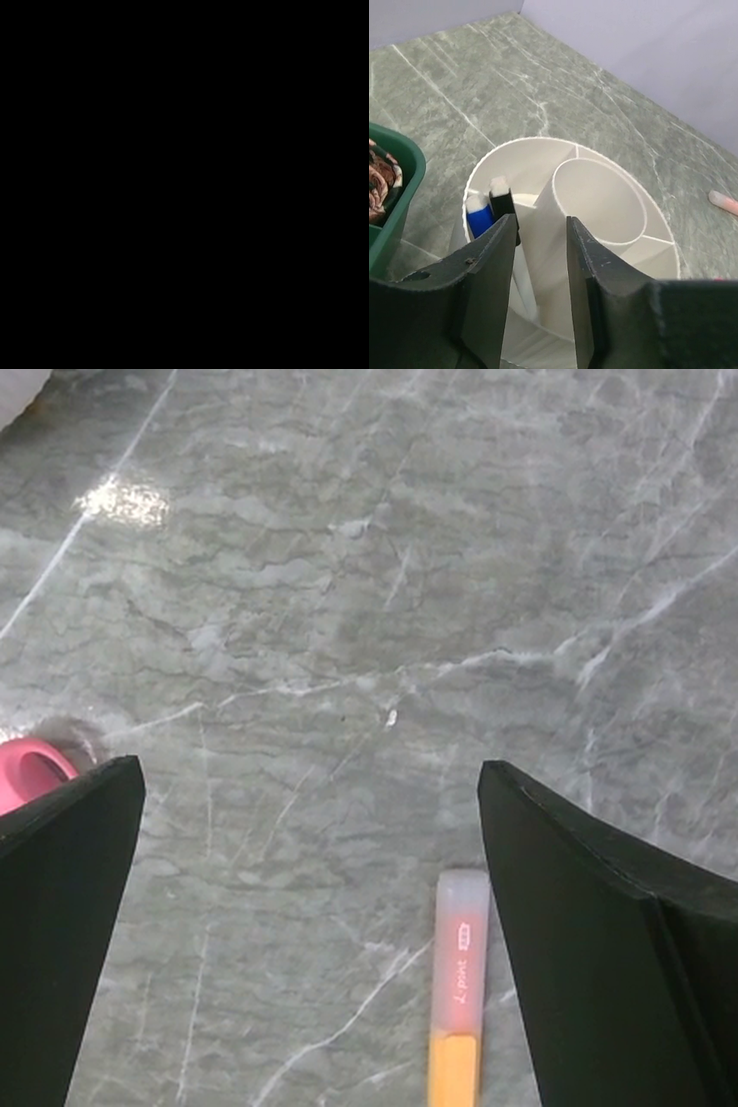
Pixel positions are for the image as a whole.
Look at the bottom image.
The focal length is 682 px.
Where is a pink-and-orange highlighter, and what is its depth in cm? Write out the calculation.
Position in the image: (454, 1002)
Opposite edges: (433, 987), (484, 989)
Size in pixels = sqrt((484 - 433)**2 + (989 - 987)**2) = 51 px
True size ~ 2.3 cm
Depth = focal length * true size / size in pixels = 682 * 2.3 / 51 = 30.8 cm
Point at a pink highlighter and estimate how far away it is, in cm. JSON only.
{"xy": [7, 785], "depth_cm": 25.3}
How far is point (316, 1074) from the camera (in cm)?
31.9
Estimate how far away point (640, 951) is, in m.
0.07
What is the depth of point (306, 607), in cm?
29.0
